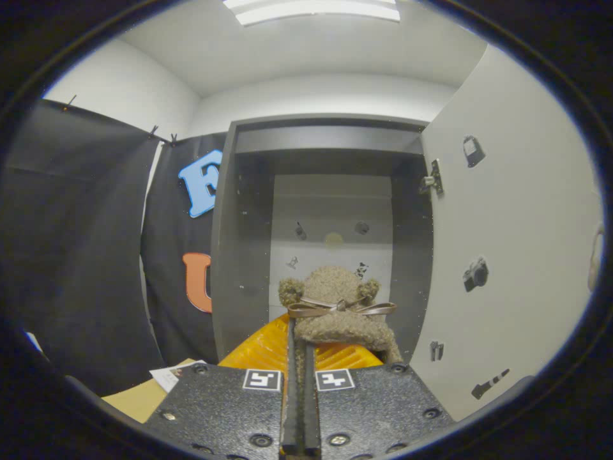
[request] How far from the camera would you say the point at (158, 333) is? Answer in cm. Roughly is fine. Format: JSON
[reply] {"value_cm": 70}
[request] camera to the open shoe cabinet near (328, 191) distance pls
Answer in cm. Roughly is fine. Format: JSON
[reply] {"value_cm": 56}
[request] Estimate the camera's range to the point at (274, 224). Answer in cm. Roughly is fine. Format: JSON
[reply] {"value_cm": 57}
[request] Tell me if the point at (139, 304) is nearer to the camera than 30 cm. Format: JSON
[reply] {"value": false}
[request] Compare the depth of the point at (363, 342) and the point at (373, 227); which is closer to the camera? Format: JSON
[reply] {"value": "point at (363, 342)"}
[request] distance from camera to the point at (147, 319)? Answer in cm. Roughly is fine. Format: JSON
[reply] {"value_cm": 69}
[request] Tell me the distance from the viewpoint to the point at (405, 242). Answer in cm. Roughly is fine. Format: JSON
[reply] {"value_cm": 44}
